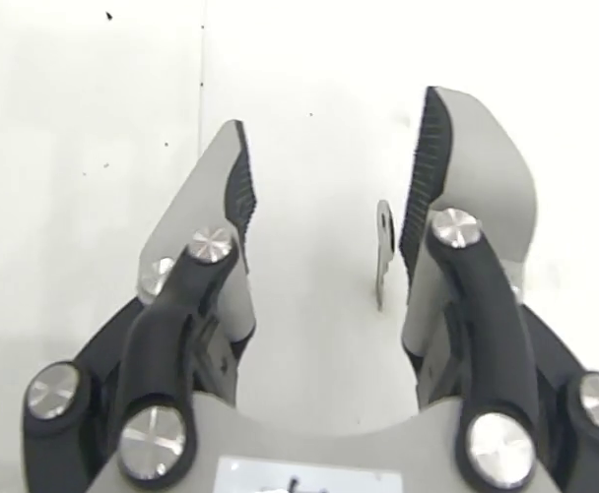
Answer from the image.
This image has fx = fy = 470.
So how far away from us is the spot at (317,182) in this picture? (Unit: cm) 17.0 cm
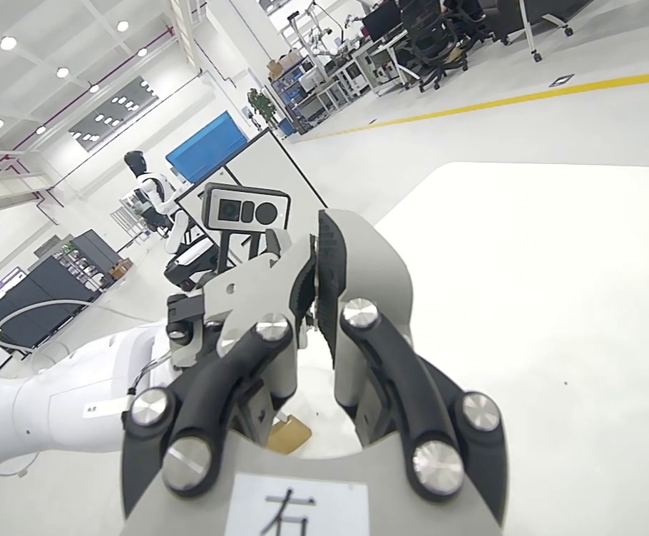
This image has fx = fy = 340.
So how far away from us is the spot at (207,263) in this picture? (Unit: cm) 229.9 cm
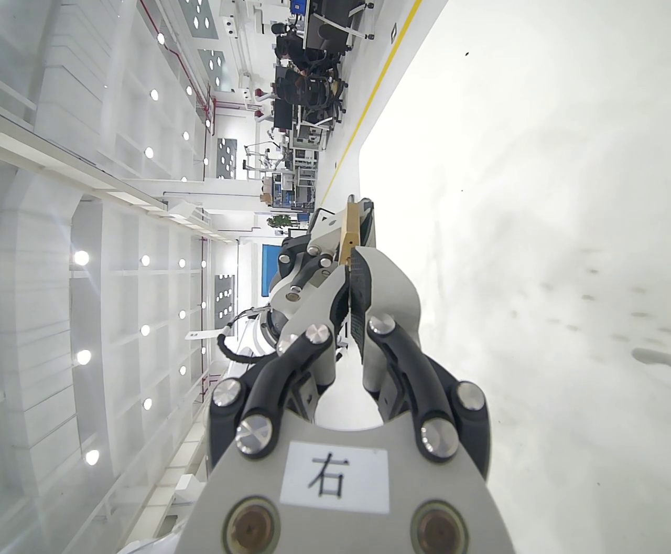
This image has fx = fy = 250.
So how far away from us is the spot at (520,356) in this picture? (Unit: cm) 20.4 cm
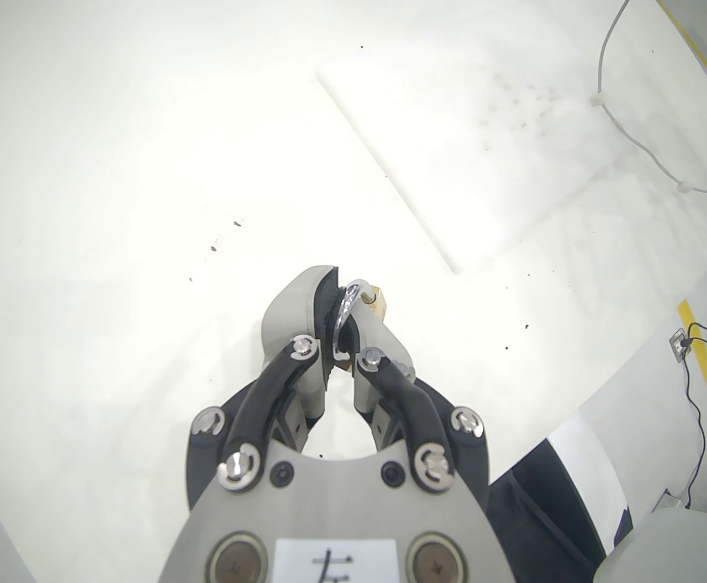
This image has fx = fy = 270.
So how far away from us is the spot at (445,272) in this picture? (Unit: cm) 20.6 cm
